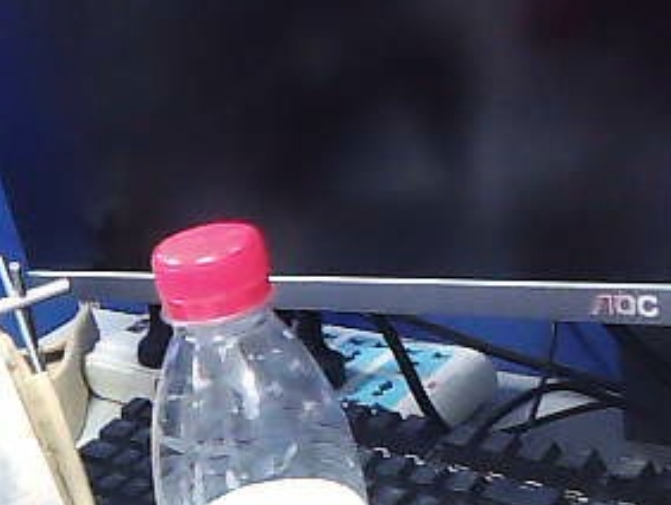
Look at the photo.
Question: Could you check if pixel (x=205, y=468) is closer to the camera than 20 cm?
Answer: no

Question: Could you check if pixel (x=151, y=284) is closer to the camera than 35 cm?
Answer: no

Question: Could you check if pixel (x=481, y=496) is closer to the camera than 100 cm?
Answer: yes

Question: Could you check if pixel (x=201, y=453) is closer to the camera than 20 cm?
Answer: no

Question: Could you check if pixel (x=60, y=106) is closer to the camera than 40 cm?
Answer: no

